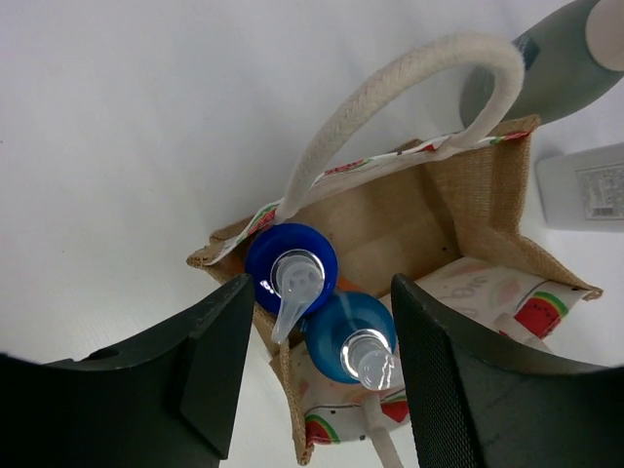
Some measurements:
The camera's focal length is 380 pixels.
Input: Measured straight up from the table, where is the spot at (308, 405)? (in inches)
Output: 4.8 inches.
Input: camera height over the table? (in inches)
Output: 13.9 inches.
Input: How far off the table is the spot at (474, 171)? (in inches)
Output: 4.0 inches.
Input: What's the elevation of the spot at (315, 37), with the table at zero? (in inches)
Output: 0.0 inches.
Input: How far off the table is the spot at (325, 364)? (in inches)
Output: 5.4 inches.
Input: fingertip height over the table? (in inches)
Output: 8.1 inches.
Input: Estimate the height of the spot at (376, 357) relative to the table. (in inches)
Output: 7.1 inches.
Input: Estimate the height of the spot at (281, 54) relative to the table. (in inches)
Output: 0.0 inches.
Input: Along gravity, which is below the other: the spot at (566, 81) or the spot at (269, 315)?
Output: The spot at (566, 81).
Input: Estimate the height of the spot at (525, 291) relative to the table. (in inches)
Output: 4.7 inches.
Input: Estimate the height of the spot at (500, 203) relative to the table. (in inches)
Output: 5.2 inches.
